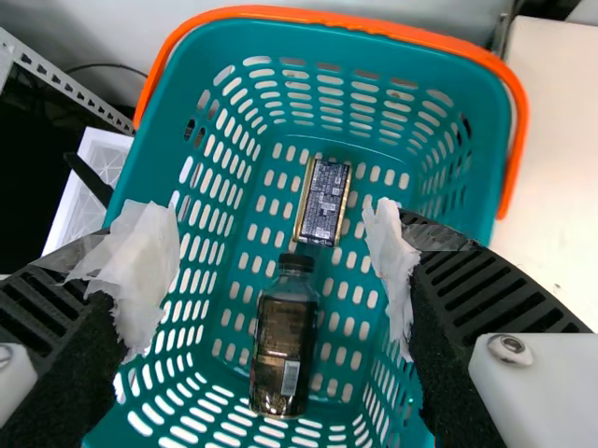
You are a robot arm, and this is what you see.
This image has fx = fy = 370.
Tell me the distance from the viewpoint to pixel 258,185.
0.468m

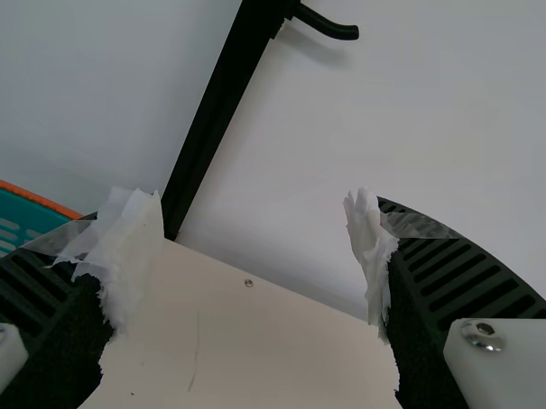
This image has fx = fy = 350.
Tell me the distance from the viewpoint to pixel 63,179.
0.552m

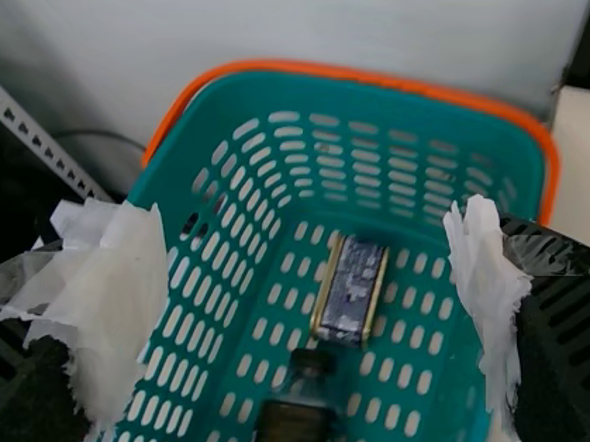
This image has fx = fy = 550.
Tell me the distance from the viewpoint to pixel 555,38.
0.462m

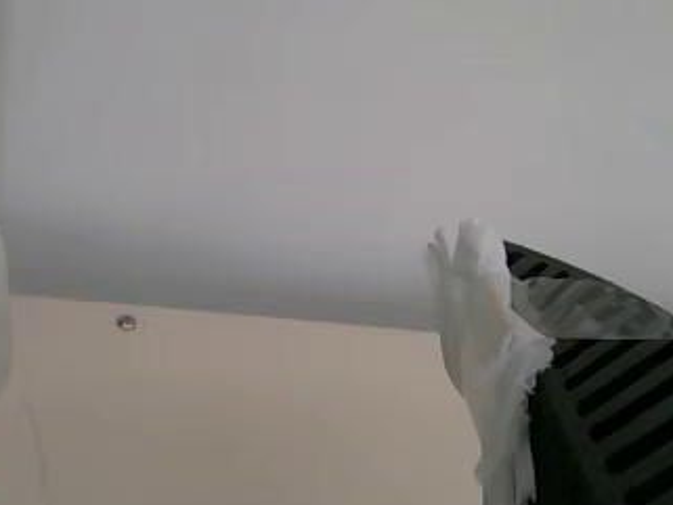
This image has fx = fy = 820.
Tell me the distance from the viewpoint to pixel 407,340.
0.654m

